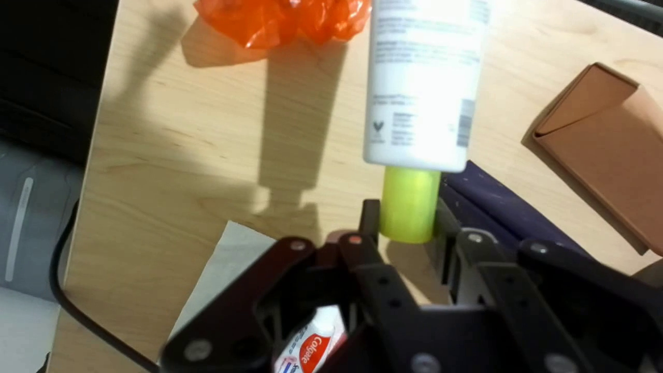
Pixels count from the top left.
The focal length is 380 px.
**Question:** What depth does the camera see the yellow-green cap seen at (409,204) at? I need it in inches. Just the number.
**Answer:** 6.0

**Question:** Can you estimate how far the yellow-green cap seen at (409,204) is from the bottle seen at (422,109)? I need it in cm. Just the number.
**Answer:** 3.7

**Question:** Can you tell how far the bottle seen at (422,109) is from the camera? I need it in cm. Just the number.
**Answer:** 14.0

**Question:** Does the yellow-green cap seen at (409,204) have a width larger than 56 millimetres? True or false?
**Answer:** False.

